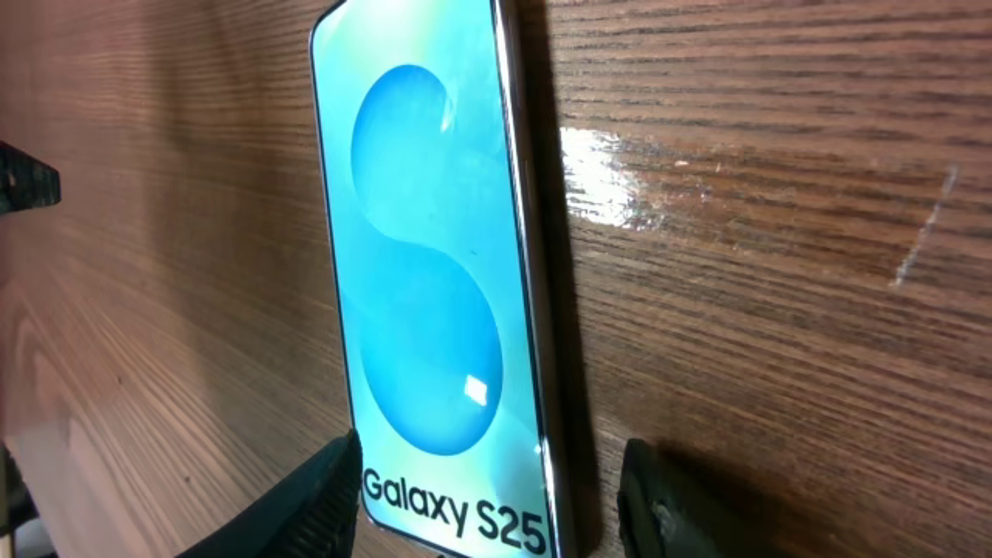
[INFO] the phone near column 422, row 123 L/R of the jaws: Left
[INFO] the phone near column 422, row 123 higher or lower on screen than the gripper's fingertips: Higher
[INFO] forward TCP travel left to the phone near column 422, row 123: 42 millimeters
